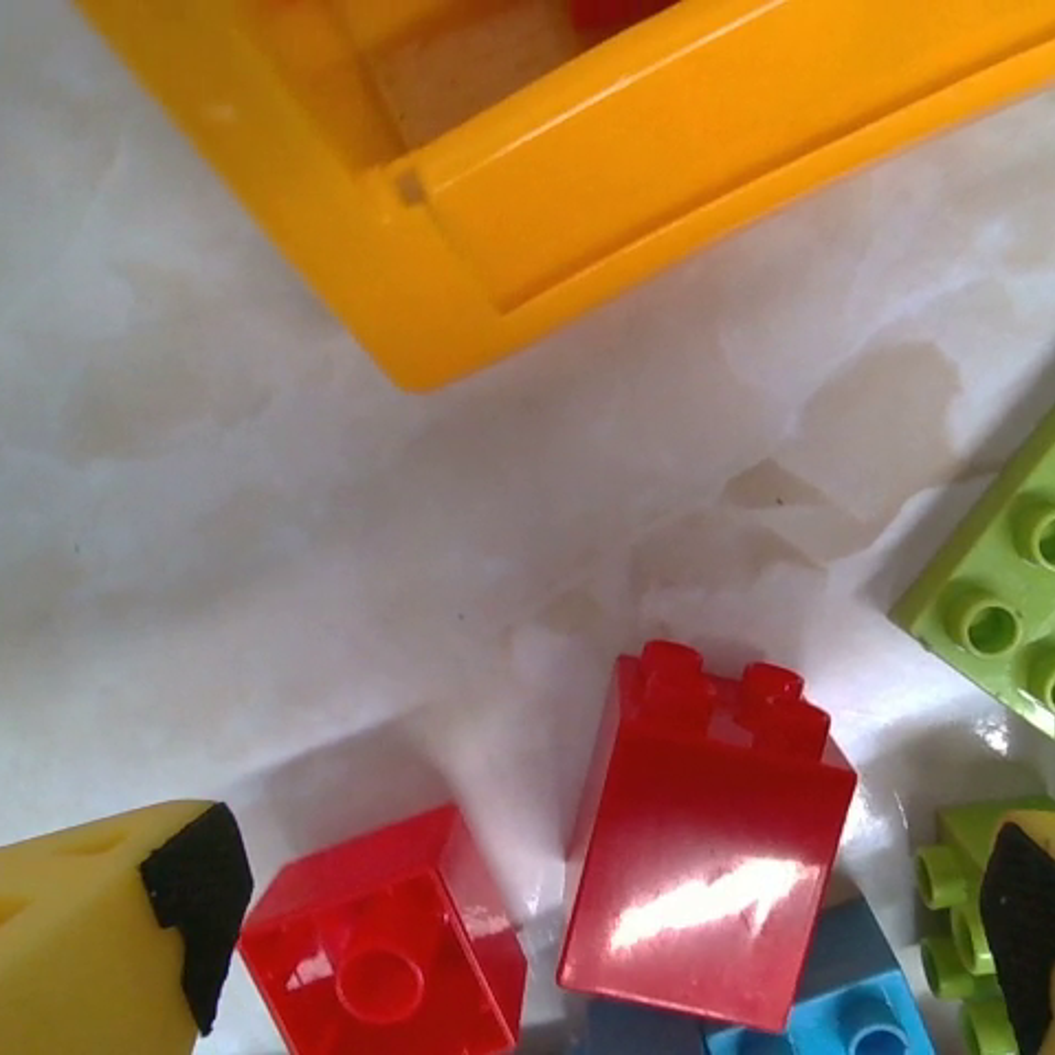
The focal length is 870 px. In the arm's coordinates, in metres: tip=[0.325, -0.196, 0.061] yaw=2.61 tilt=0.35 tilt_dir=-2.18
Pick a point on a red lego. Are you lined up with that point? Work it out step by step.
Red lego: at (715, 803)
Going straight down, the gripper lands at: (608, 787)
Error right in the image ~ 0.014 m
Error up in the image ~ -0.002 m
Image right, in the arm's axes = (cos(yaw), sin(yaw)) = (cos(2.61), sin(2.61)) = (-0.862, 0.507)
Image up, in the arm's axes = (-sin(yaw), cos(yaw)) = (-0.507, -0.862)
Move = error right * image right + error up * image up = 0.014 * (-0.862, 0.507) + (-0.002) * (-0.507, -0.862) = (-0.011, 0.009) m
New position = tip + move = (0.325, -0.196) + (-0.011, 0.009) = (0.314, -0.187) m
Length of the move = sqrt((-0.011)**2 + 0.009**2) = 0.014 m
Lined up (within 0.02 m)? 0.014 < 0.02, so yes
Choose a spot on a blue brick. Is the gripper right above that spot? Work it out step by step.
Blue brick: at (856, 1009)
Going straight down, the gripper lands at: (608, 787)
Error right in the image ~ 0.037 m
Error up in the image ~ -0.040 m
Image right, in the arm's axes = (cos(yaw), sin(yaw)) = (cos(2.61), sin(2.61)) = (-0.862, 0.507)
Image up, in the arm's axes = (-sin(yaw), cos(yaw)) = (-0.507, -0.862)
Move = error right * image right + error up * image up = 0.037 * (-0.862, 0.507) + (-0.040) * (-0.507, -0.862) = (-0.012, 0.053) m
New position = tip + move = (0.325, -0.196) + (-0.012, 0.053) = (0.313, -0.143) m
Length of the move = sqrt((-0.012)**2 + 0.053**2) = 0.054 m
Lined up (within 0.02 m)? 0.054 >= 0.02, so no
